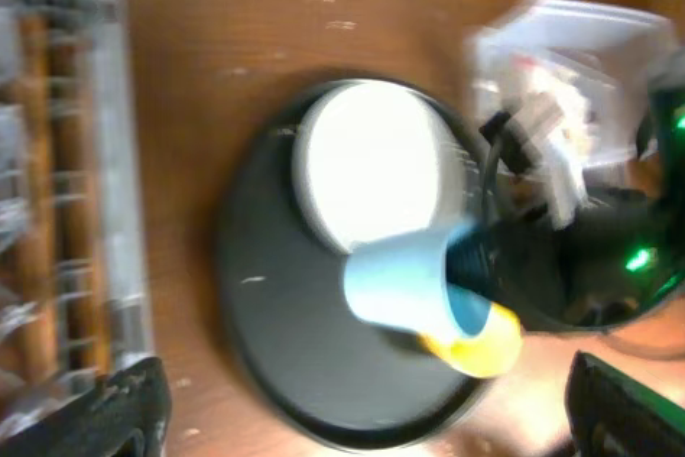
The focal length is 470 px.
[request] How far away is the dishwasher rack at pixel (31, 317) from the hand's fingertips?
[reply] roughly 0.303 meters
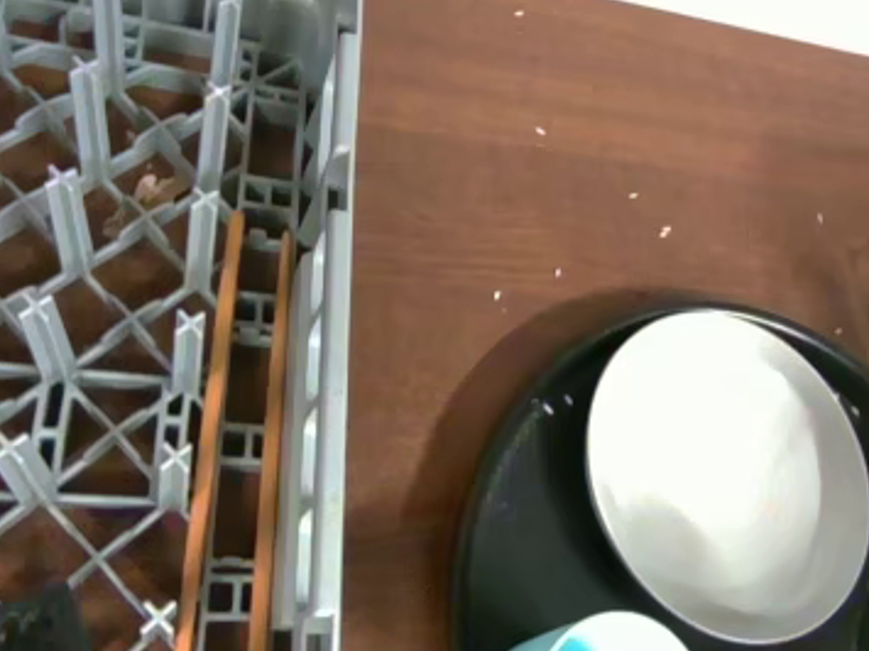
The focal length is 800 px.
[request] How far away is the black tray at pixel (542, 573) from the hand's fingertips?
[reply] roughly 0.322 meters
